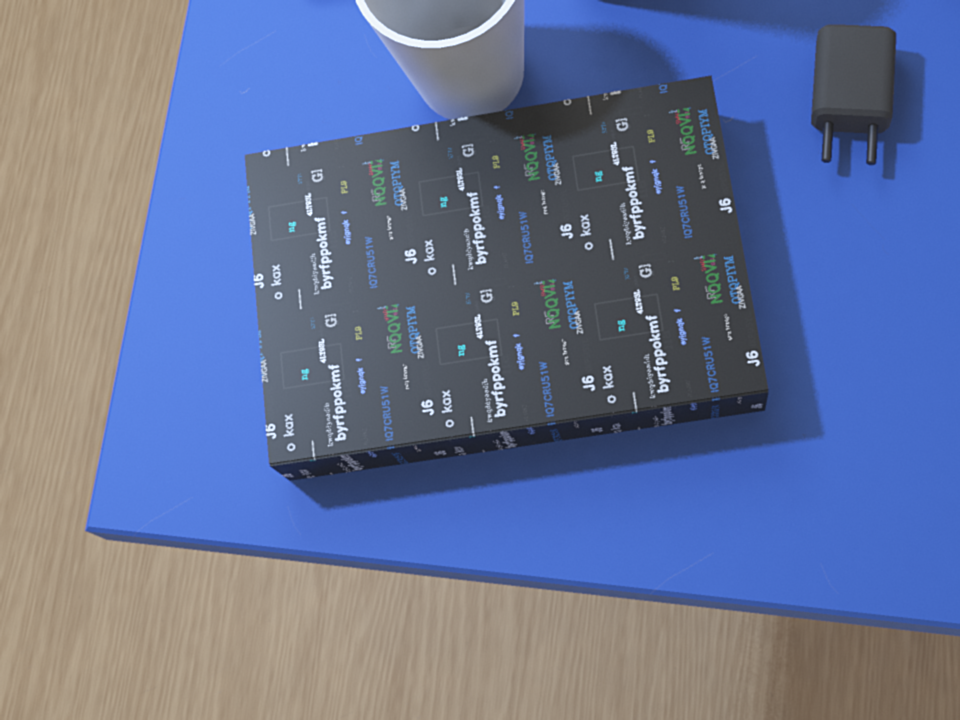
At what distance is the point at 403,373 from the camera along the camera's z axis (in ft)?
2.044

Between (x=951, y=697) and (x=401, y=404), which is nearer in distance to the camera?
(x=401, y=404)

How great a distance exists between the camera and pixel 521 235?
633 millimetres

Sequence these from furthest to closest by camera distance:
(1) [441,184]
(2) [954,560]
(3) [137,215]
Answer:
1. (3) [137,215]
2. (1) [441,184]
3. (2) [954,560]

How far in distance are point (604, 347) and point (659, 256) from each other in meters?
0.045

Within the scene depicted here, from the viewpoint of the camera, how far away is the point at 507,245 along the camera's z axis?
632 millimetres

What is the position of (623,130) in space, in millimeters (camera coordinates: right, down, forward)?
(62, -99, 639)

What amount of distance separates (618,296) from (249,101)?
21.1 centimetres

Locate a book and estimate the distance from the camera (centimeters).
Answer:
[501,282], 62.8 centimeters

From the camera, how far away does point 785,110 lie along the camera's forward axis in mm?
667

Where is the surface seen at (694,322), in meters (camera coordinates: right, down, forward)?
(0.088, -0.015, 0.612)

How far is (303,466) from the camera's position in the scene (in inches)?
24.75

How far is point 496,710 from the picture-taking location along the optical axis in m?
1.398

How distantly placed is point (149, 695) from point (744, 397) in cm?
99.5

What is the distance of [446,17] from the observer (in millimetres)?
686

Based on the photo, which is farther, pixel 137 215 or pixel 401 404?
pixel 137 215

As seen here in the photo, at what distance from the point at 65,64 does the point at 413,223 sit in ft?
3.715

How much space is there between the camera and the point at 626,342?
61.3 cm
